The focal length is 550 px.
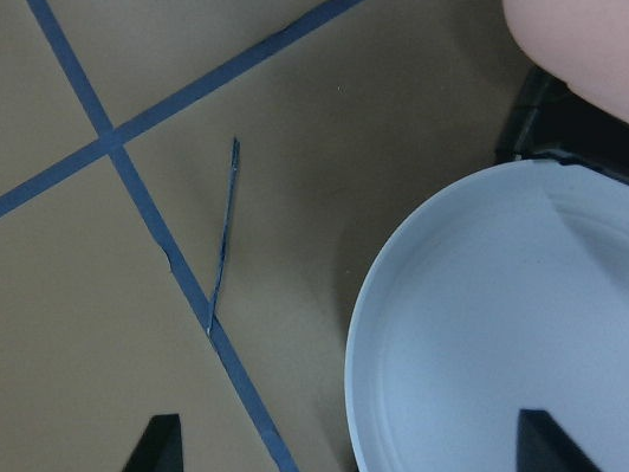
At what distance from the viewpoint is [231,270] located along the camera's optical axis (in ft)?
0.994

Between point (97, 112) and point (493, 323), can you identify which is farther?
point (97, 112)

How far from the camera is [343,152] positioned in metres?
0.293

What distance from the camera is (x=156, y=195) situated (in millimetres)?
302

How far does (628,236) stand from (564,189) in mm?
40

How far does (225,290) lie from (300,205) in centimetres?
6.3

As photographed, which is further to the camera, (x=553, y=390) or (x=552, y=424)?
(x=553, y=390)

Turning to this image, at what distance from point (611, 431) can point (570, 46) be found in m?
0.191

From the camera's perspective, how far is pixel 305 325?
303 millimetres

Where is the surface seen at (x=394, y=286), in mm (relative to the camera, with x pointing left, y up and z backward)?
(-39, -25, -273)

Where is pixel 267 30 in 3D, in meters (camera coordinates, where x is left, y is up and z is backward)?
(0.025, 0.108, -0.289)

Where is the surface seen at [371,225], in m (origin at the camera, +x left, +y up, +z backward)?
(-0.031, 0.006, -0.295)

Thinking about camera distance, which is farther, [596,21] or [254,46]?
[254,46]

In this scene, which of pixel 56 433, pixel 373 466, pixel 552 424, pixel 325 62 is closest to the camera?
pixel 552 424

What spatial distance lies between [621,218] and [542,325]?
0.210 ft

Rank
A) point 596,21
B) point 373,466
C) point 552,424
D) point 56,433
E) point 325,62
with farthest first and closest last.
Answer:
point 56,433
point 325,62
point 373,466
point 596,21
point 552,424

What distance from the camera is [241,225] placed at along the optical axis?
0.300 meters

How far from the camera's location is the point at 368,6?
0.284m

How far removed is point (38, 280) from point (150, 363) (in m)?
0.079

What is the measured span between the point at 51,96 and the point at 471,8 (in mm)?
229

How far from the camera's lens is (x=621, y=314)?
0.900ft

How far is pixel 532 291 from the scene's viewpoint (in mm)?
278

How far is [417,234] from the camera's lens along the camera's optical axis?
10.41 inches
